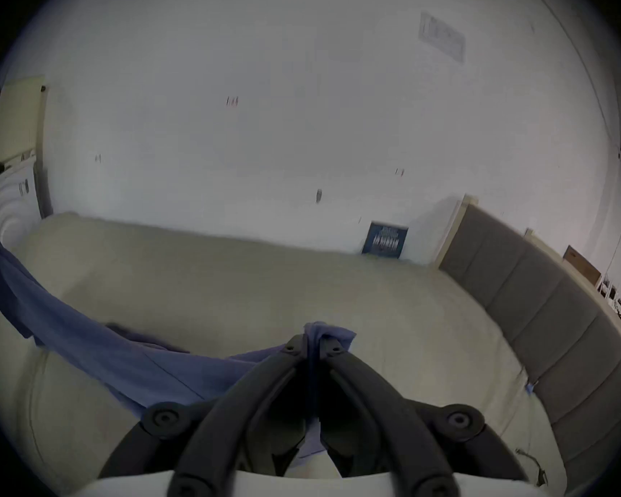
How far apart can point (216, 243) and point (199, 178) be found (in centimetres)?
24.8

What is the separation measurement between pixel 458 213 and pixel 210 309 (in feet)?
3.127

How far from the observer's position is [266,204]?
0.701 m

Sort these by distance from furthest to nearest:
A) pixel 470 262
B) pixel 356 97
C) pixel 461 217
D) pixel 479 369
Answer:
1. pixel 461 217
2. pixel 470 262
3. pixel 356 97
4. pixel 479 369

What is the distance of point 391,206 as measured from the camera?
2.324 ft

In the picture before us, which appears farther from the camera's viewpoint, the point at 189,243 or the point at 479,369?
the point at 189,243

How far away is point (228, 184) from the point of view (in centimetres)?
65.9

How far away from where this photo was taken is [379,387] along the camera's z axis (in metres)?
0.060

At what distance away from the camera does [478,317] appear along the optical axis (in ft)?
1.634

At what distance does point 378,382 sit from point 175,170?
83.6 cm

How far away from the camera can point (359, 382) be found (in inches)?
2.52

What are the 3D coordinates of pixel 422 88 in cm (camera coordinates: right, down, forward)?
(37.3, -54.3, 48.5)

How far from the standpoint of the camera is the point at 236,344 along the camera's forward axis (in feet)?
1.226

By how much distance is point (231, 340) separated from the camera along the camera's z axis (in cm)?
37.9

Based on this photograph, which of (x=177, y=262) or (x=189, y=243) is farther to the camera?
(x=189, y=243)

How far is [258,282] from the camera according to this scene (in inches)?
22.20

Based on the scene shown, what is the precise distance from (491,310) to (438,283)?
0.247 meters

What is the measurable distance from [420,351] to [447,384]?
108mm

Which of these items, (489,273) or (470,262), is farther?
(470,262)

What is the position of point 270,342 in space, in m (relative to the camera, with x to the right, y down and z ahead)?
(-0.085, 0.197, 0.396)

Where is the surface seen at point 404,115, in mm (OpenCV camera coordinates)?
(308, -444, 542)

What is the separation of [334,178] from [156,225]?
774mm

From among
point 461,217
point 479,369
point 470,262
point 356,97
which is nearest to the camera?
point 479,369
